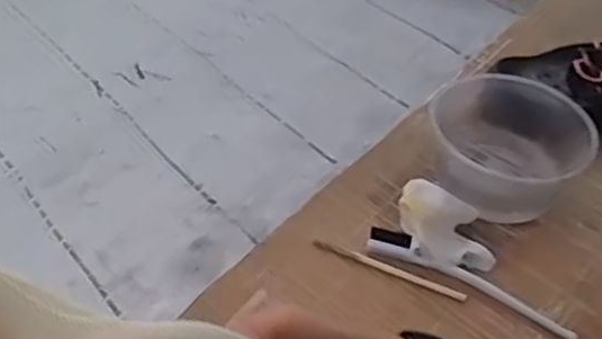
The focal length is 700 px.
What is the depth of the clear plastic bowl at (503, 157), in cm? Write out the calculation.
Endpoints: (437, 142), (600, 142)
Physical span ≈ 14.5 cm
Apparent span = 600 - 437 = 163 px
Depth = focal length · physical span / apparent span = 700 · 14.5 / 163 = 62.3 cm
